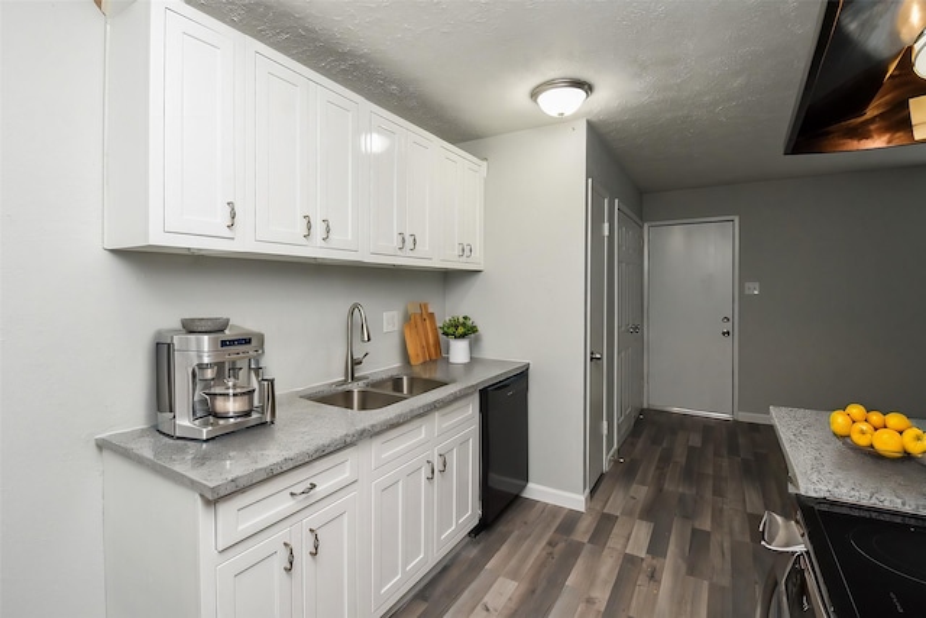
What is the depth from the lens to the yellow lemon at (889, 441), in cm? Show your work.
Edges: (872, 445), (903, 445)
True span across the line of sight ≈ 7.8 cm
Span in pixels = 903 − 872 = 31 px
Focal length ≈ 440 px
Distance from the camera = focal length × true span / span in pixels = 440 × 7.8 / 31 = 110.7 cm
